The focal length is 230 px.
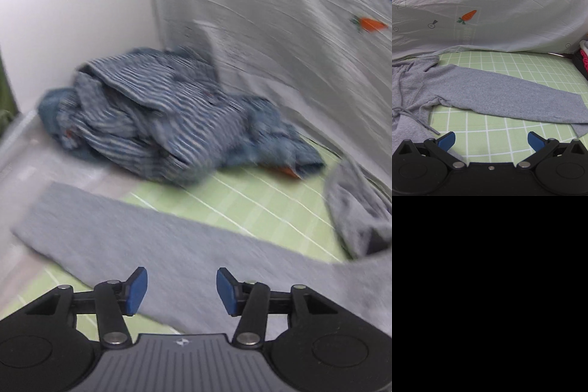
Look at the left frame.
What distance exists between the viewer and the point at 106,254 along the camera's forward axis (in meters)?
0.222

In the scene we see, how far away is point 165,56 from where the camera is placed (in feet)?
1.397

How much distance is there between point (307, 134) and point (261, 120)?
0.579 feet

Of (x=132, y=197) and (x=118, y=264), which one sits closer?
(x=118, y=264)

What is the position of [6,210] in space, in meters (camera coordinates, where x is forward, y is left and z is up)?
(0.237, 0.266, -0.012)

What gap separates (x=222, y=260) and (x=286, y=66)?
0.414 metres

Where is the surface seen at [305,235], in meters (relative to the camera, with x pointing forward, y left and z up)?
(0.272, -0.145, -0.048)

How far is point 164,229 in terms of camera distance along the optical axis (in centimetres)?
25.2

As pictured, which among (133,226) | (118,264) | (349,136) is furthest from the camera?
(349,136)

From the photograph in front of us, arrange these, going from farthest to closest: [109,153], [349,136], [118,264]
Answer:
[349,136] → [109,153] → [118,264]

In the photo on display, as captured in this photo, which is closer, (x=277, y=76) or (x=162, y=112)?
(x=162, y=112)

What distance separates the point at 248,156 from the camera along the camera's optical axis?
0.305 metres

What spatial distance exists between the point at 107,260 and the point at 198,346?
191mm

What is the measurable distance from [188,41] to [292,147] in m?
0.385

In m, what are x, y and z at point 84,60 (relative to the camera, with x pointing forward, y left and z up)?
(0.364, 0.220, 0.289)

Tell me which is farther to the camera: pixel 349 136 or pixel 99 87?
pixel 349 136

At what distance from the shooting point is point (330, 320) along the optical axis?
60 mm

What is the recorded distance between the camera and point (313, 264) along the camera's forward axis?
24.6cm

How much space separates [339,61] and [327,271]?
0.368m

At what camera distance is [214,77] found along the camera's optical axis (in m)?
0.487

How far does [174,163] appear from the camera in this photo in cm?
24.6

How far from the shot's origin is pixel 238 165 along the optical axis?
337 mm

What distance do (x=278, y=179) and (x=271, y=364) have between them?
0.313 meters
